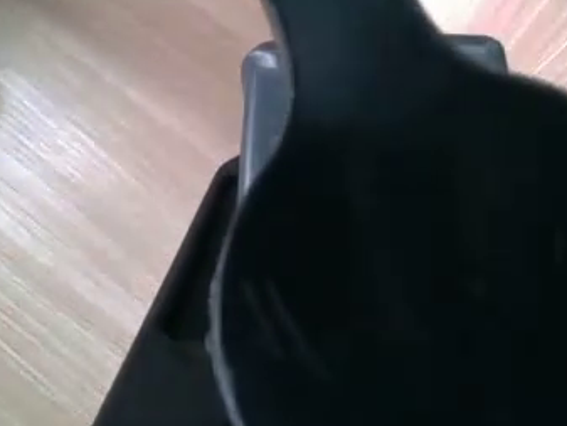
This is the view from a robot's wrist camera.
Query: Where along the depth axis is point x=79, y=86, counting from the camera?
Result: Point x=79, y=86 appears at a camera distance of 428 millimeters.
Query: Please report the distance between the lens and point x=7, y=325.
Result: In camera coordinates, point x=7, y=325 has a depth of 358 millimeters.
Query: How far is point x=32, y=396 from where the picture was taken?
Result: From the lens, point x=32, y=396 is about 346 millimeters away.
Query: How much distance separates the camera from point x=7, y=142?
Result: Point x=7, y=142 has a depth from the camera of 402 millimeters.
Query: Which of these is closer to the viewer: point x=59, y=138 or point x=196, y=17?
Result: In the comparison between point x=59, y=138 and point x=196, y=17, the closer to the camera is point x=59, y=138.
